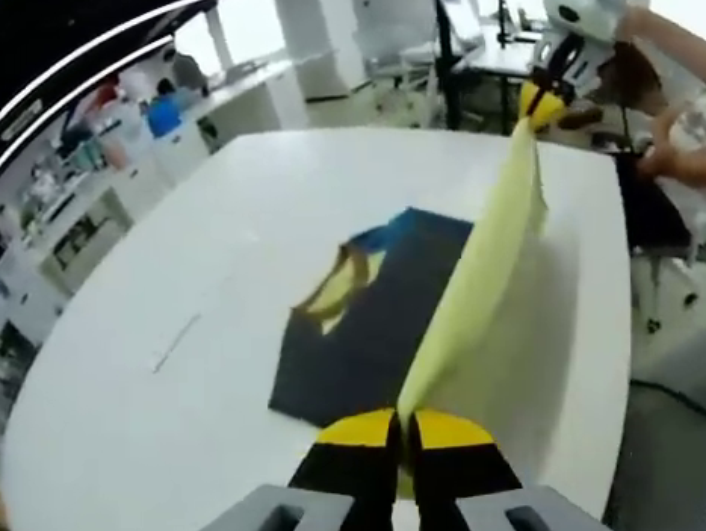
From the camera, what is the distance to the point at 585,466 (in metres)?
0.185

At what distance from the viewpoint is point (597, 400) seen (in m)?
0.222

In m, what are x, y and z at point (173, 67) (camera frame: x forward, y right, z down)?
(2.704, -2.137, -2.215)

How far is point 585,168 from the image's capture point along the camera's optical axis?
0.469m

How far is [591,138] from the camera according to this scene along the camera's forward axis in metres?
1.233

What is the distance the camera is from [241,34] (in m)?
4.023

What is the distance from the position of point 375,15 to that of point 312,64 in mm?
1242

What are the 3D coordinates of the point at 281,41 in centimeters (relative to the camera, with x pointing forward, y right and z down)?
(392.0, -120.8, -335.3)

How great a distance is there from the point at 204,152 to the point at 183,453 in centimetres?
238.9

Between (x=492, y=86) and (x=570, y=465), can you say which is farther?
(x=492, y=86)

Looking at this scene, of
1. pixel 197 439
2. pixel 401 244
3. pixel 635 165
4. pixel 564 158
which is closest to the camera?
pixel 197 439

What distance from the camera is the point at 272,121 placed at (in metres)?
2.788

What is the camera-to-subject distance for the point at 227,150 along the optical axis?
39.93 inches

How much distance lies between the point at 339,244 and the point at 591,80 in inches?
15.69

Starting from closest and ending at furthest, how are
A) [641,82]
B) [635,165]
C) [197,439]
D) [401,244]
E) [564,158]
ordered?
[197,439], [401,244], [564,158], [635,165], [641,82]

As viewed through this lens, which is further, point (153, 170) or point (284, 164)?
point (153, 170)

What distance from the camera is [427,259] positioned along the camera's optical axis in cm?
40.6

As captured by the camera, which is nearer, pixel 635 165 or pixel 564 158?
pixel 564 158

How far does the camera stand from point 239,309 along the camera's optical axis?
1.471ft

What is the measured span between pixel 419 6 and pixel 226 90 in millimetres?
2653

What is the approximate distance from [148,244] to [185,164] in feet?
5.633

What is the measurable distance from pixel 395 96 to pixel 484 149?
299.1 centimetres

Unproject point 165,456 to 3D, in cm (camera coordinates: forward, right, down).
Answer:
(30.7, -25.3, 23.5)
